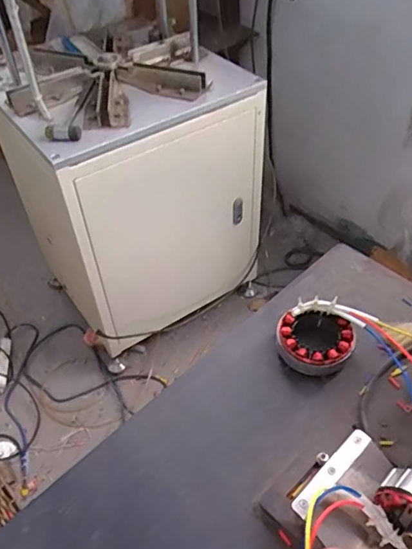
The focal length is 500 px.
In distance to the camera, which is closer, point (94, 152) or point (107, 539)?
point (107, 539)

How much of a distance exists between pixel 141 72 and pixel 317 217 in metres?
0.99

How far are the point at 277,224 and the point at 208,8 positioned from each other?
0.78 m

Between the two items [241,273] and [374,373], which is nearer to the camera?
[374,373]

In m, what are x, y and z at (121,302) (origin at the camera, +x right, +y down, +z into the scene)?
(-0.228, 0.076, 1.336)

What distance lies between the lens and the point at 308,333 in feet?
2.03

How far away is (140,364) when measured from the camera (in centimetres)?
153.2

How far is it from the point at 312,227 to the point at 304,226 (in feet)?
0.12

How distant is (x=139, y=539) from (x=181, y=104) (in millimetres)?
919

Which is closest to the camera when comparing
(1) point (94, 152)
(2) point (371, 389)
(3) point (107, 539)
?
(3) point (107, 539)

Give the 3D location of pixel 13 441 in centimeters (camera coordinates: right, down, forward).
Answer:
(-55.2, 48.0, 138.9)

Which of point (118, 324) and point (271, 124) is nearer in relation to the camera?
point (118, 324)

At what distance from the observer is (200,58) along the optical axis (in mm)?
1258

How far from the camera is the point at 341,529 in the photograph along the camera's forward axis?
432 millimetres

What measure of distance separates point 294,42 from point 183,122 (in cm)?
81.3

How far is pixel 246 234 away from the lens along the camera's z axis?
1.47 metres

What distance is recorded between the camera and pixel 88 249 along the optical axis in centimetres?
118.4

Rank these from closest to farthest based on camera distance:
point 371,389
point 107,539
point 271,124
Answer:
point 107,539 < point 371,389 < point 271,124

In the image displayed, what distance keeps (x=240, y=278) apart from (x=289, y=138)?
65.4 cm

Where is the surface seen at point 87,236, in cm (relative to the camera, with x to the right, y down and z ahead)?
(-27.7, -8.8, 115.7)

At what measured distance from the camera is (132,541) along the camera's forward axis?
0.46 m

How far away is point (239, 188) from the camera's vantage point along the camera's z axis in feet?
4.39

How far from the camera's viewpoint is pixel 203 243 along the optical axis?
139.3cm
